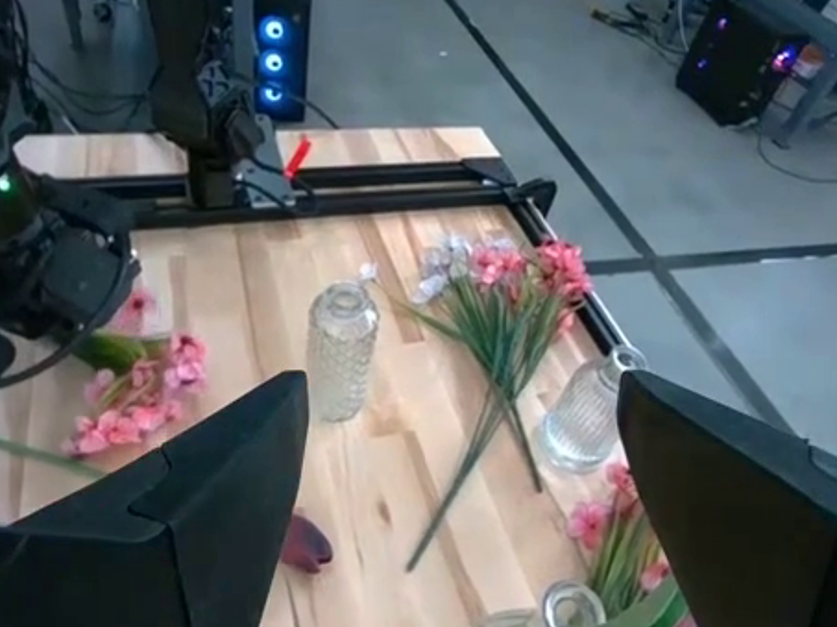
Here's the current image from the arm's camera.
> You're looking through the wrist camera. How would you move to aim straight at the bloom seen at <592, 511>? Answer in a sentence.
Jog 13.2 cm right and 28.9 cm down.
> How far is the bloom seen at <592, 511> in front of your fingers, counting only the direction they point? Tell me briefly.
Roughly 31.5 cm ahead of the tips.
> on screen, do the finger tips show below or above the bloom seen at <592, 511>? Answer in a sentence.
The finger tips appear above the bloom seen at <592, 511> in the camera image.
